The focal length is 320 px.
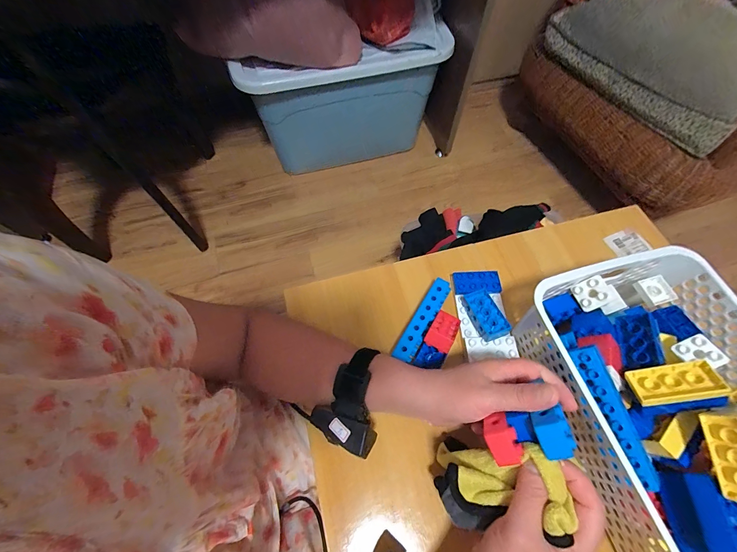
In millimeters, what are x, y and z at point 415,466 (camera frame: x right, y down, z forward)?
(89, 360, 609)

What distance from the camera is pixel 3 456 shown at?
157mm

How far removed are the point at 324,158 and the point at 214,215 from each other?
17.33 inches

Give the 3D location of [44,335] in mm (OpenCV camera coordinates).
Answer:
(-182, 33, 180)

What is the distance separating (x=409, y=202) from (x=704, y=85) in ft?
2.621

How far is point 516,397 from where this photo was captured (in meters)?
0.272

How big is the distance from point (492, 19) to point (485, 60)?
152 millimetres

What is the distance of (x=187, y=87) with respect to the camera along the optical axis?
0.961 meters

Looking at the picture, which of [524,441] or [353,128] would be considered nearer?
[524,441]

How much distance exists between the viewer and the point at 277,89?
2.748 ft

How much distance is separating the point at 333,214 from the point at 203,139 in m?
0.571

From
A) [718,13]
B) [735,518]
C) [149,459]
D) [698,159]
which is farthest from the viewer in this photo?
[718,13]

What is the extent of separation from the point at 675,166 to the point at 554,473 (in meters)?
0.994

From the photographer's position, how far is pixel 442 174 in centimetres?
123.1

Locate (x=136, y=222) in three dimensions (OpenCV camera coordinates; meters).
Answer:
(-0.778, -0.181, 1.075)

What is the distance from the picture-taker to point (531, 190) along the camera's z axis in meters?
1.239

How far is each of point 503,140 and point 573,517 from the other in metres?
1.339

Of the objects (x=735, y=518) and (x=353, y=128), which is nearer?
(x=735, y=518)

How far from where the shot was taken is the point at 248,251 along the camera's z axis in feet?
3.495

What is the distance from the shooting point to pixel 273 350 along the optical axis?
0.369 meters

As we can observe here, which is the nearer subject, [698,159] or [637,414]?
[637,414]

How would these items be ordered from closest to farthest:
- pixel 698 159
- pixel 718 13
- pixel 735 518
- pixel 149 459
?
pixel 149 459 → pixel 735 518 → pixel 698 159 → pixel 718 13

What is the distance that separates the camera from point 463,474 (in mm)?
289
